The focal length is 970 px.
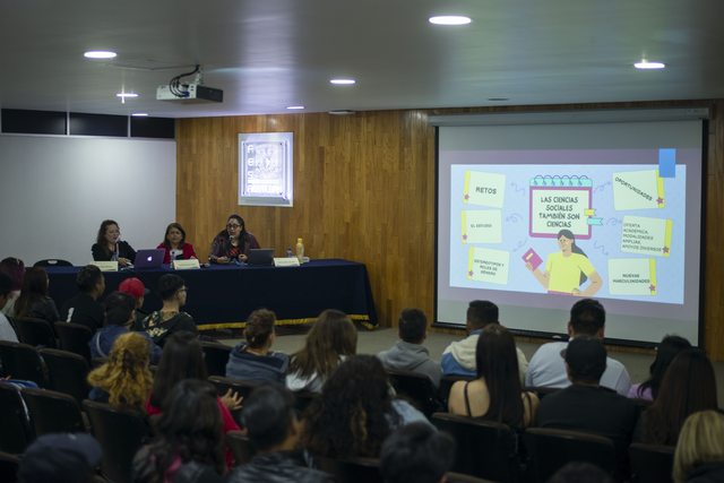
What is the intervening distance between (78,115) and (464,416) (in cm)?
1065

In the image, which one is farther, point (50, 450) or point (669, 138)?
point (669, 138)

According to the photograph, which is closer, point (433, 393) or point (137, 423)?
point (137, 423)

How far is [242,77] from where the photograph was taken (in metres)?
8.60

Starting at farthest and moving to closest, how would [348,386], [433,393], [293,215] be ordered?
[293,215]
[433,393]
[348,386]

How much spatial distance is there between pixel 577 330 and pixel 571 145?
5.48m

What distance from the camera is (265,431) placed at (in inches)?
112

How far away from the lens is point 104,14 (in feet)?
18.1

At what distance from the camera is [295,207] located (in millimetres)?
13141

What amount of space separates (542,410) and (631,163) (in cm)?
661

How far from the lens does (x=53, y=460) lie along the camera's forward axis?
92.9 inches

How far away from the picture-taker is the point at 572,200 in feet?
35.1

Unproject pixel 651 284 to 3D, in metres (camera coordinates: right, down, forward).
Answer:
(3.05, 0.45, 10.25)

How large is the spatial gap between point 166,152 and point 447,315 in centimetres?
524

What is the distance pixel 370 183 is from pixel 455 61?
16.7 feet

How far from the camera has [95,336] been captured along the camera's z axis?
5898 millimetres

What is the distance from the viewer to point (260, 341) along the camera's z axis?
17.0ft

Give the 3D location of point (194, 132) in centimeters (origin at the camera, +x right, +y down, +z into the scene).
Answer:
(-248, -160, 1434)

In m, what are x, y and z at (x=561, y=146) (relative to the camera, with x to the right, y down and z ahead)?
(2.22, -1.05, 10.79)

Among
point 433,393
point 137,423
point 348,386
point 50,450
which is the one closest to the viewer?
point 50,450

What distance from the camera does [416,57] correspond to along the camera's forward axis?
7.17 meters

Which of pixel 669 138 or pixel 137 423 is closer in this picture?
pixel 137 423

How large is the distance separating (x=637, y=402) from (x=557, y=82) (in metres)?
4.81
